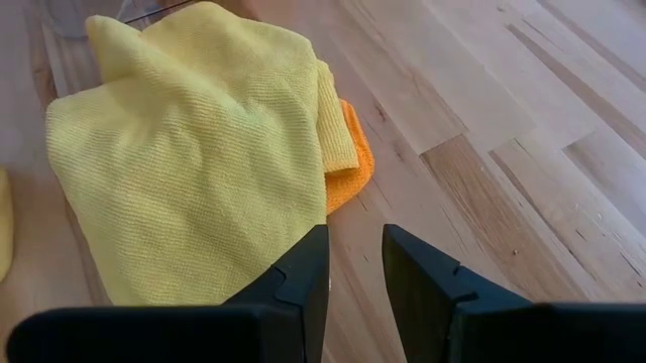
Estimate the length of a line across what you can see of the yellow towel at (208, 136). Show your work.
Actual size ≈ 16.1 cm
Edges: (68, 198), (332, 83)
Size in pixels = √((332 - 68)² + (198 - 83)²) = 288 px
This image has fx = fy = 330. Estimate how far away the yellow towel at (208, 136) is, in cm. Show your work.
Depth = focal length × actual size / size in pixels = 330 × 16.1 / 288 = 18.4 cm
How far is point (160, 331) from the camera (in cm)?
3.5
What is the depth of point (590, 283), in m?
0.19
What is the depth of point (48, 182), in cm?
23.1
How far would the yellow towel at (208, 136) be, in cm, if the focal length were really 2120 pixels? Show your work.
Depth = focal length × actual size / size in pixels = 2120 × 16.1 / 288 = 118.5 cm
